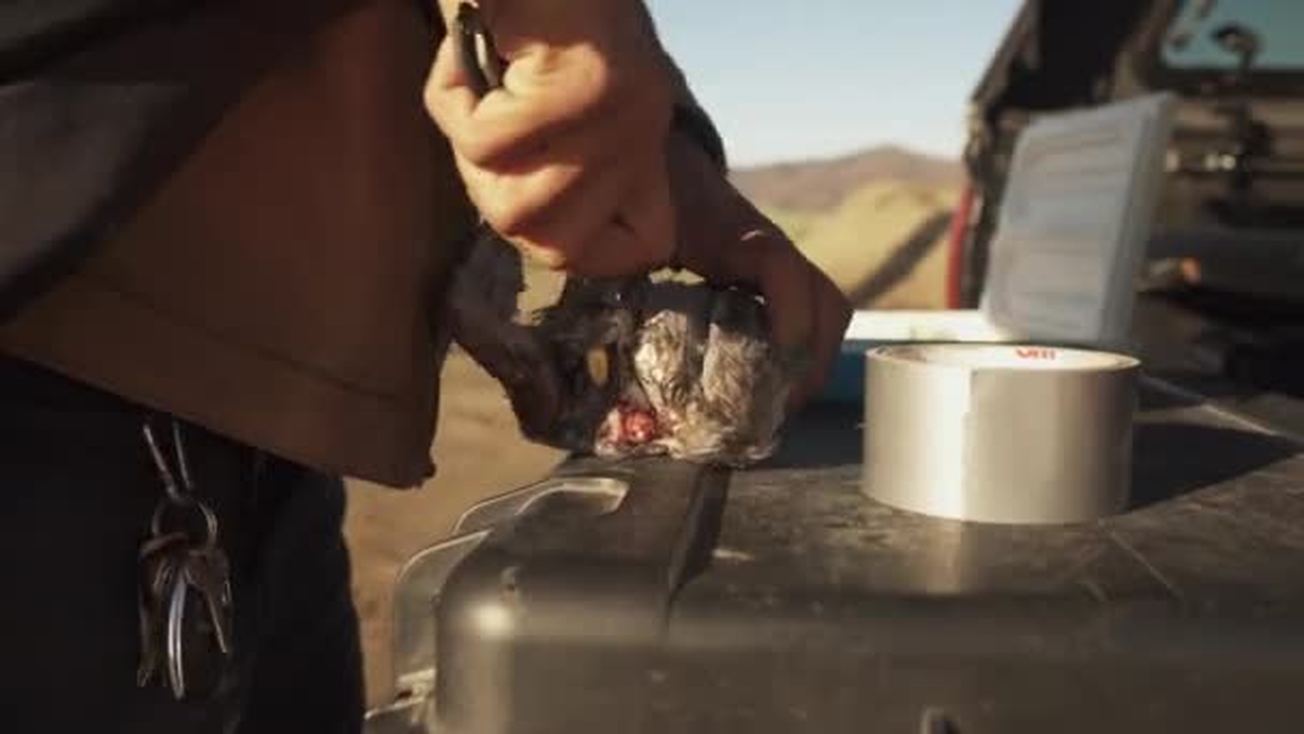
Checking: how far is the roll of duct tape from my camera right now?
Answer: about 39.8 inches
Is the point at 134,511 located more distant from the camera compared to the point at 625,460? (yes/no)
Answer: no
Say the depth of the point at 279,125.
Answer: about 39.5 inches
